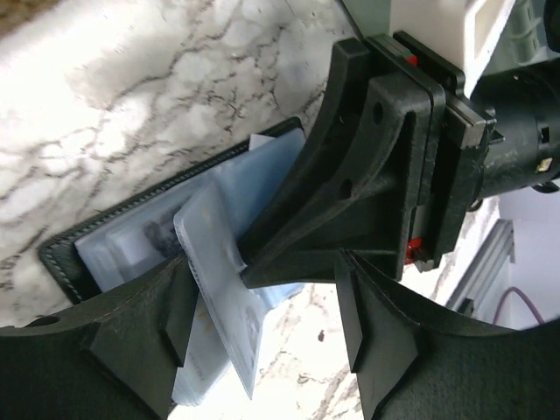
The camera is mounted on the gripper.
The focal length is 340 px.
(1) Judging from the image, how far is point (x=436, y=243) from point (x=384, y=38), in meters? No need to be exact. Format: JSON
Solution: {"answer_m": 0.09}
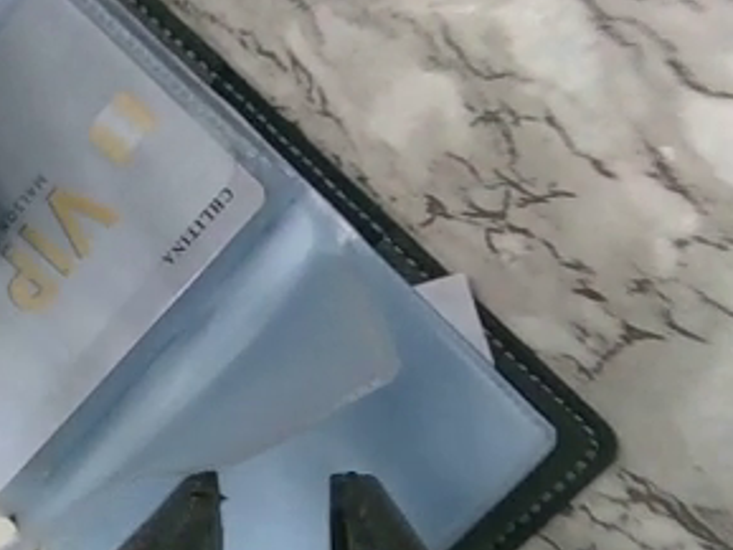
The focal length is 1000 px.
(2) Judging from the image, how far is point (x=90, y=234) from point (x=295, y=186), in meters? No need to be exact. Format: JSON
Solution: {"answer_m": 0.04}
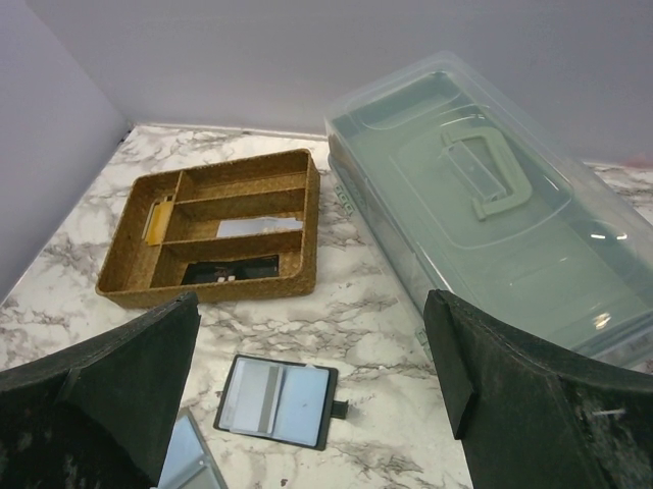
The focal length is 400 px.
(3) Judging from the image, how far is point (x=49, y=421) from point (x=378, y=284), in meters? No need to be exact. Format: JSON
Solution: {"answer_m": 0.55}
